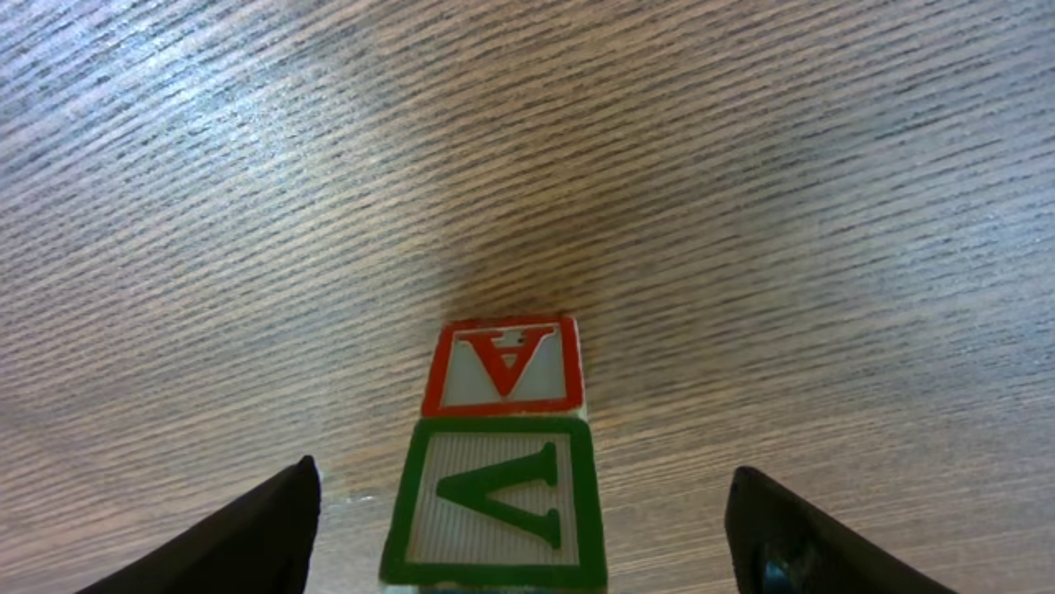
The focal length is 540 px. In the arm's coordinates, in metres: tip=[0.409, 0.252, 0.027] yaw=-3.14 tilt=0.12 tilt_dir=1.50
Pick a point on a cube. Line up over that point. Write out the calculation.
Cube: at (503, 367)
Going straight down, the gripper lands at: (524, 361)
Offset right in the image ≈ -0.004 m
Offset up in the image ≈ 0.015 m
Image right, in the arm's axes = (cos(yaw), sin(yaw)) = (cos(-3.14), sin(-3.14)) = (-1.000, -0.002)
Image up, in the arm's axes = (-sin(yaw), cos(yaw)) = (0.002, -1.000)
Move = offset right · image right + offset up · image up = -0.004 · (-1.000, -0.002) + 0.015 · (0.002, -1.000) = (0.004, -0.015) m
Goal = tip + move = (0.409, 0.252) + (0.004, -0.015) = (0.413, 0.237) m
Length of the move = √(0.004² + (-0.015)²) = 0.016 m
Lined up before the move (within 0.02 m)? 0.016 < 0.02, so yes
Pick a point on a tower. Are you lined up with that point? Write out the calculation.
Tower: at (495, 433)
Going straight down, the gripper lands at: (524, 361)
Offset right in the image ≈ -0.004 m
Offset up in the image ≈ 0.014 m, after correcting for the viewing angle (in raw pixels, the point is below the landing spot)
Image right, in the arm's axes = (cos(yaw), sin(yaw)) = (cos(-3.14), sin(-3.14)) = (-1.000, -0.002)
Image up, in the arm's axes = (-sin(yaw), cos(yaw)) = (0.002, -1.000)
Move = offset right · image right + offset up · image up = -0.004 · (-1.000, -0.002) + 0.014 · (0.002, -1.000) = (0.004, -0.014) m
Goal = tip + move = (0.409, 0.252) + (0.004, -0.014) = (0.413, 0.238) m
Length of the move = √(0.004² + (-0.014)²) = 0.015 m
Lined up (within 0.02 m)? 0.015 < 0.02, so yes
